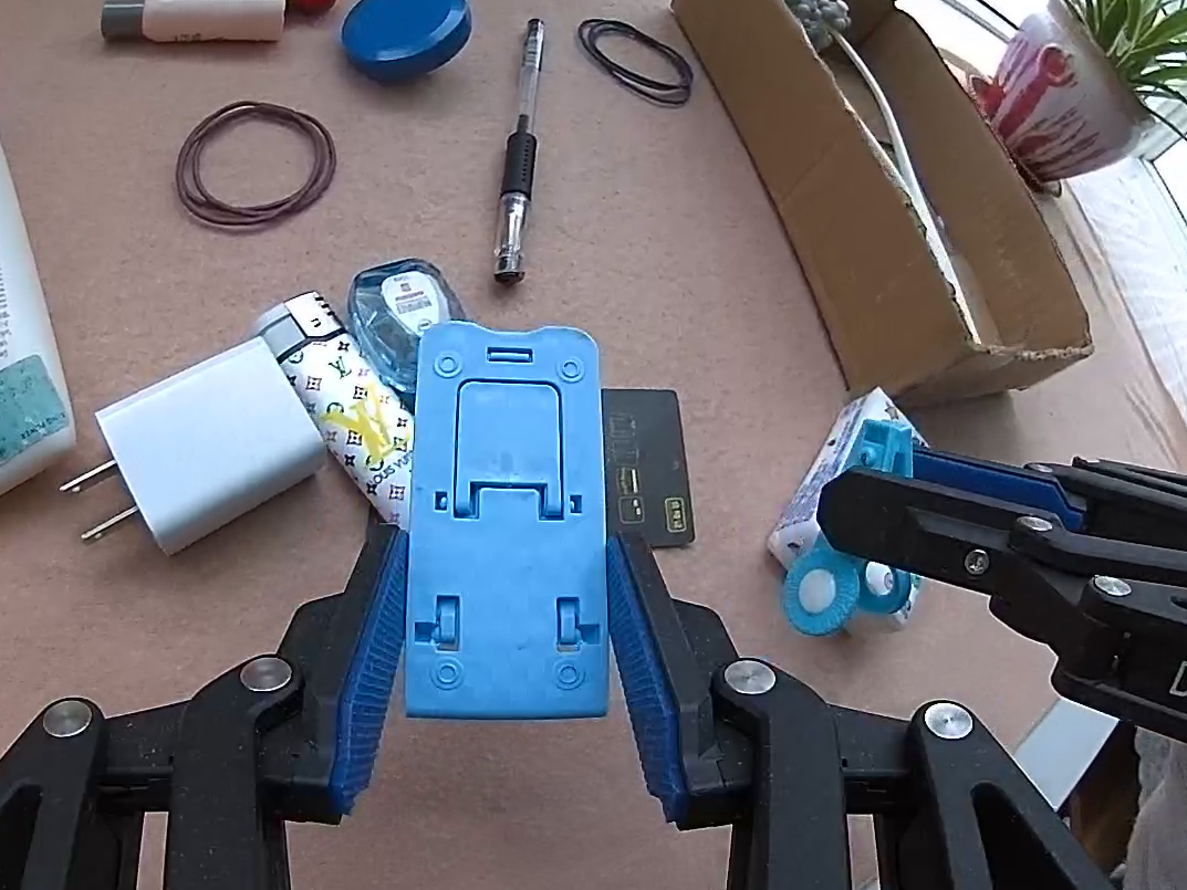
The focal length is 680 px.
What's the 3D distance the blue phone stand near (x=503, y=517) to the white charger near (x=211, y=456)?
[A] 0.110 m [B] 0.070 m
B
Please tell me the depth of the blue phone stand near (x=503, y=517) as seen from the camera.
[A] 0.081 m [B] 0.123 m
B
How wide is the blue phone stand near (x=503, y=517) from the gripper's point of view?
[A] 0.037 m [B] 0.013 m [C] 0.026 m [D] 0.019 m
A
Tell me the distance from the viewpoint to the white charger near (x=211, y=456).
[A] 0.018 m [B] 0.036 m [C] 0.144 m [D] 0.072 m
C
